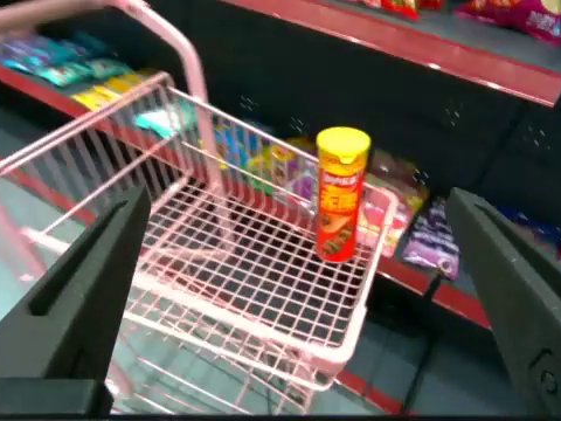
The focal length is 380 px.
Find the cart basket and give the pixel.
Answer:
(249, 263)

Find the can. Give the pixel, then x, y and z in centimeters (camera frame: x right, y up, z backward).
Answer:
(343, 192), at (8.8, 2.4, -53.1)

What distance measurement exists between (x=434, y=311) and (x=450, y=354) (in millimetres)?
125

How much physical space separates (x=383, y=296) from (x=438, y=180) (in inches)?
15.09

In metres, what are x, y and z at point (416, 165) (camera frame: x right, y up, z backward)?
(0.347, 0.113, -0.970)

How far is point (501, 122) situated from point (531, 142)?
0.241ft

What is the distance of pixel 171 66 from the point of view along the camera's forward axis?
3.777 feet

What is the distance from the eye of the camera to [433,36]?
0.543 metres

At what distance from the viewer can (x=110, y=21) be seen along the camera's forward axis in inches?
45.83

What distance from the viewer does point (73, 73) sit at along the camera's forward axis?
1122 mm

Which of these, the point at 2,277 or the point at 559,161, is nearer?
the point at 559,161

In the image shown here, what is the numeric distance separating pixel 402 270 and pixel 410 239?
0.076 m

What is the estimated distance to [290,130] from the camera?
1088 millimetres

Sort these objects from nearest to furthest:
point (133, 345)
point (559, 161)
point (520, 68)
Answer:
point (520, 68)
point (559, 161)
point (133, 345)

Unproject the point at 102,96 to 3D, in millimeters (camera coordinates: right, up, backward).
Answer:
(-501, 320, -1058)

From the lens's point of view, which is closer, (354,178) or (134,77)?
(354,178)

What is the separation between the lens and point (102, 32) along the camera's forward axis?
3.947 ft

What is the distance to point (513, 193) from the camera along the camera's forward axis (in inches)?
35.22

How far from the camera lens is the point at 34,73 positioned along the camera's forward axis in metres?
1.108
